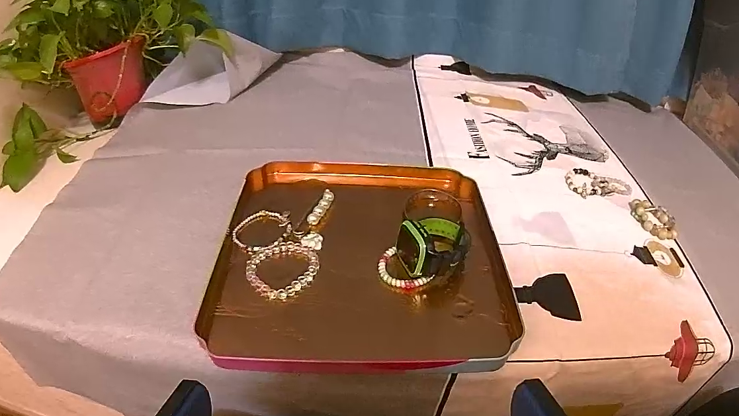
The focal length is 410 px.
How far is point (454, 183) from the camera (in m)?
0.452
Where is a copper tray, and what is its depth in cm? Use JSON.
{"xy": [347, 323], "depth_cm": 32.0}
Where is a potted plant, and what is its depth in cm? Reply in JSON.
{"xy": [107, 27], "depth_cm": 48.6}
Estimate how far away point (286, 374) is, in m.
0.301
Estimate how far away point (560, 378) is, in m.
0.304
